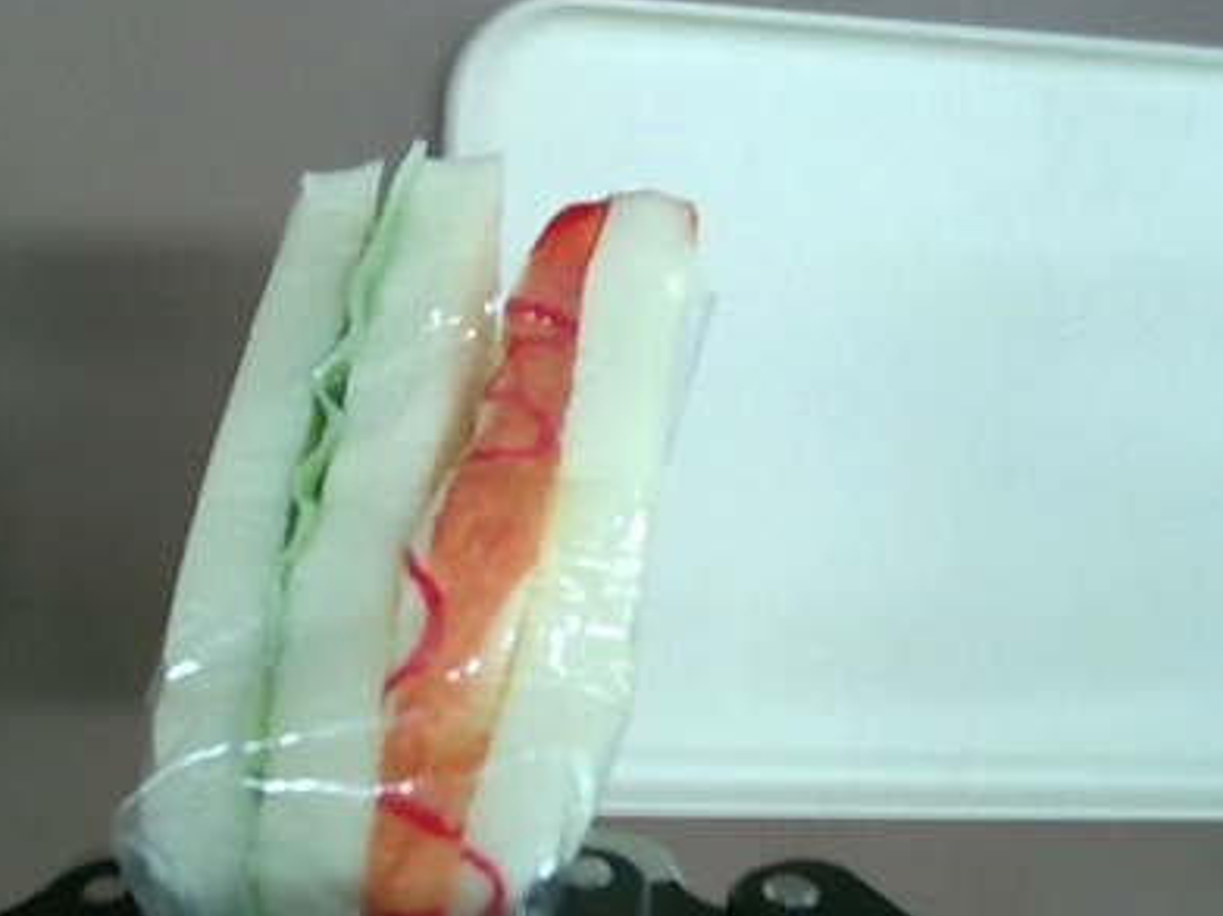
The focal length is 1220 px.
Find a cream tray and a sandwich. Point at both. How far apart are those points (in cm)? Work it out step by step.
Cream tray: at (1096, 429), depth: about 40.1 cm
Sandwich: at (426, 614), depth: about 11.5 cm
Offset in the image plane: about 19.5 cm
Depth offset = 40.1 - 11.5 = 28.6 cm
Total distance = sqrt(offset in the image plane^2 + depth offset^2) = sqrt(19.5^2 + 28.6^2) = 34.6 cm
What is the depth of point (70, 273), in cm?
36.6
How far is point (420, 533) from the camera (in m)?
0.120
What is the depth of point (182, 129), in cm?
35.8
